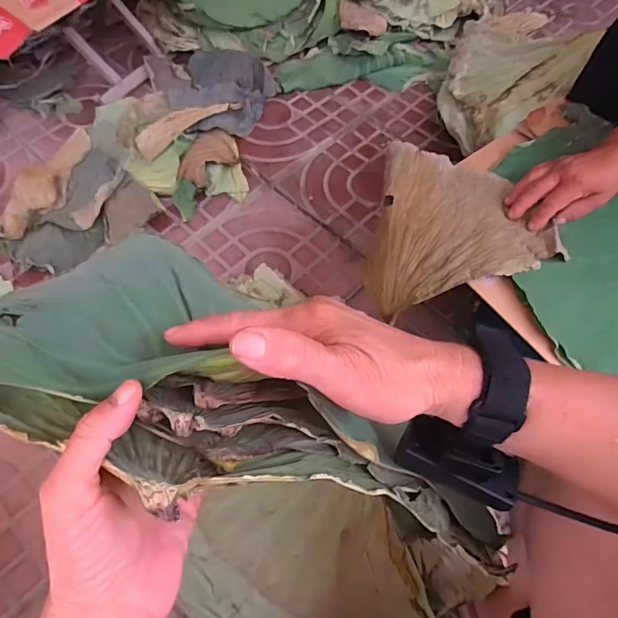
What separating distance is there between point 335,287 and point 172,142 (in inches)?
18.75

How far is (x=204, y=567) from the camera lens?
0.640m

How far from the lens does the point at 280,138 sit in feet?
3.553

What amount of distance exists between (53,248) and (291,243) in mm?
455

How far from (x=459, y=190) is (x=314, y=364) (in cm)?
51.4

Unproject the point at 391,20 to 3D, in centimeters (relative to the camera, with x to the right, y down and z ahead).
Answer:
(23.5, -81.9, 131.7)

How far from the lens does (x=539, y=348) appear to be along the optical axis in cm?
54.1

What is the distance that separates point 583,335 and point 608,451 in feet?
1.125

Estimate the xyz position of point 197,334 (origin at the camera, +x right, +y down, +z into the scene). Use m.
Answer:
(-0.063, 0.014, 0.262)

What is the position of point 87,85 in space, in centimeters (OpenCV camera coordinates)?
(-53.6, -54.0, 112.2)

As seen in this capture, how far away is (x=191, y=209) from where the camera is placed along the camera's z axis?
944mm

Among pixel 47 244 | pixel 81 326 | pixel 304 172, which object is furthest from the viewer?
pixel 304 172

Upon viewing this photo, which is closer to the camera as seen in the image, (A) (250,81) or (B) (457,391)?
(B) (457,391)

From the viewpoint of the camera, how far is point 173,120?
1.033 metres

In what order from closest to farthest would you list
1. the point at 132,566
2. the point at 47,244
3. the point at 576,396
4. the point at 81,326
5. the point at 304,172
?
the point at 132,566 → the point at 576,396 → the point at 81,326 → the point at 47,244 → the point at 304,172

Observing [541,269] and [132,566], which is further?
[541,269]

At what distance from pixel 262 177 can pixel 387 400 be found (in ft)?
2.848

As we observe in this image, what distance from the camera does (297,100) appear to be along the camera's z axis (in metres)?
1.164

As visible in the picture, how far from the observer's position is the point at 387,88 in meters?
1.198

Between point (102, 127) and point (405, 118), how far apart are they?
0.701m

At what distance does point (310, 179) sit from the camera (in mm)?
1018

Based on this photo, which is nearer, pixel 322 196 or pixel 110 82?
pixel 322 196

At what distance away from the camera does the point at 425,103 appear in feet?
3.788
